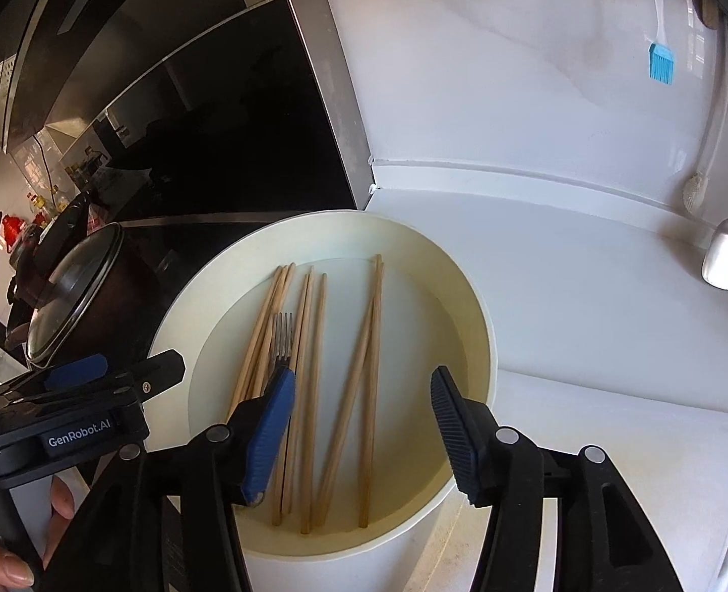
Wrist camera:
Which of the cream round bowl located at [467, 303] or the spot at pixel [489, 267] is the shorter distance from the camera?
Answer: the cream round bowl located at [467, 303]
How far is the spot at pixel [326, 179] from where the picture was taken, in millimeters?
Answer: 350 millimeters
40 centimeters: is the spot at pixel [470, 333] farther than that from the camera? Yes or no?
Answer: no
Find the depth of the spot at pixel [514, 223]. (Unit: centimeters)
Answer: 32.9 centimeters
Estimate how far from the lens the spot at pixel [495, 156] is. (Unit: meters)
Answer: 0.328 meters
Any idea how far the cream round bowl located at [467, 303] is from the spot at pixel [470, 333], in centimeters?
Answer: 2.3 centimeters
